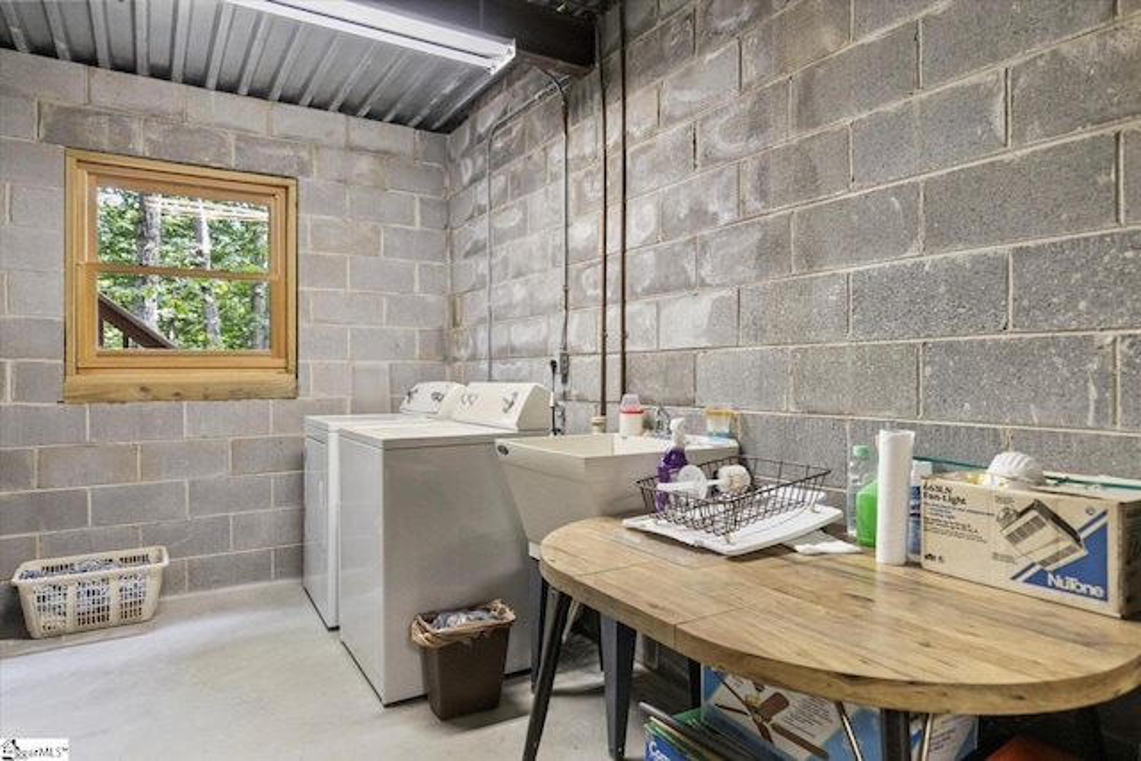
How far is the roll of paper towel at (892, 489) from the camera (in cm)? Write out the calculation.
Endpoints: (895, 429), (893, 565)
Physical span ≈ 26.6 cm
Span in pixels = √((895 − 893)² + (565 − 429)²) = 136 px
Focal length ≈ 660 px
Distance from the camera = focal length × physical span / span in pixels = 660 × 26.6 / 136 = 129.1 cm
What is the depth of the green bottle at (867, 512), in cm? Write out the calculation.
Endpoints: (867, 482), (866, 547)
Physical span ≈ 14.0 cm
Span in pixels = √((867 − 866)² + (547 − 482)²) = 65 px
Distance from the camera = focal length × physical span / span in pixels = 660 × 14.0 / 65 = 142.2 cm
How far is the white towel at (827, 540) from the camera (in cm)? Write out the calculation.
Endpoints: (785, 545), (853, 543)
Physical span ≈ 14.4 cm
Span in pixels = √((853 − 785)² + (545 − 543)²) = 68 px
Distance from the camera = focal length × physical span / span in pixels = 660 × 14.4 / 68 = 139.8 cm
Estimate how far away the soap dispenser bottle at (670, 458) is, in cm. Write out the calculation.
Endpoints: (684, 419), (657, 510)
Physical span ≈ 25.2 cm
Span in pixels = √((684 − 657)² + (510 − 419)²) = 95 px
Distance from the camera = focal length × physical span / span in pixels = 660 × 25.2 / 95 = 175.1 cm
